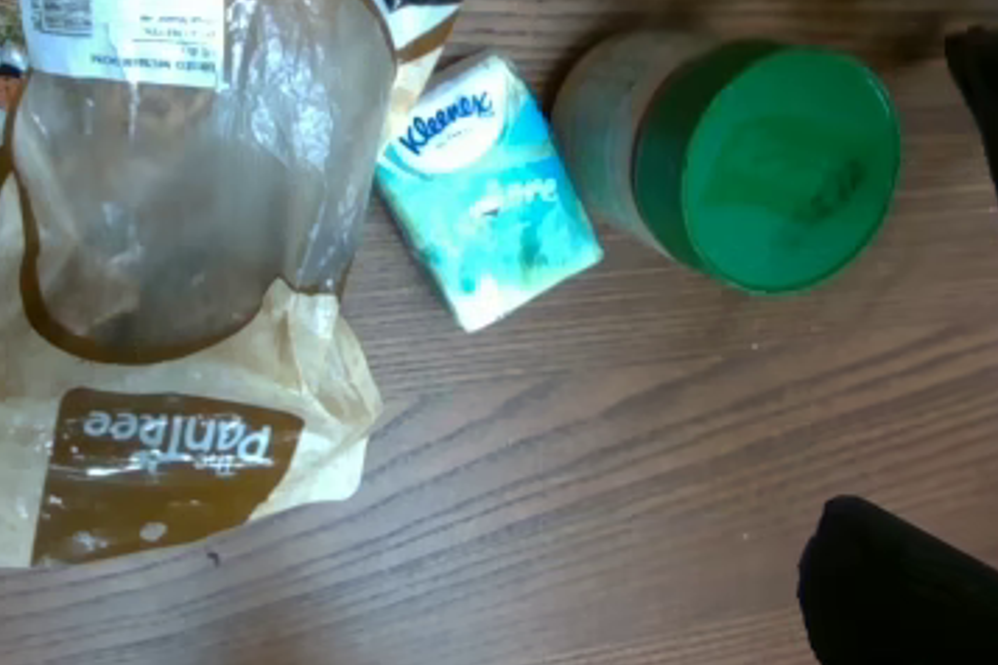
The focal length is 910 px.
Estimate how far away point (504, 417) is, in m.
0.330
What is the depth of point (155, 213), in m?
0.255
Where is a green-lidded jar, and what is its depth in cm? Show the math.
Pixel: (733, 146)
Endpoints: (557, 132), (893, 188)
Apparent size = √((893 − 557)² + (188 − 132)²) = 341 px
Real size ≈ 9.4 cm
Depth = focal length × real size / apparent size = 910 × 9.4 / 341 = 25.1 cm
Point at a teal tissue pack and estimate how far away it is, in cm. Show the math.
Pixel: (471, 174)
Endpoints: (427, 92), (539, 292)
Apparent size = √((539 − 427)² + (292 − 92)²) = 229 px
Real size ≈ 7.2 cm
Depth = focal length × real size / apparent size = 910 × 7.2 / 229 = 28.6 cm
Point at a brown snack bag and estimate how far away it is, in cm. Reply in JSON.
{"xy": [191, 12], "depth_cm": 22.1}
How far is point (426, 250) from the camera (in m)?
0.279
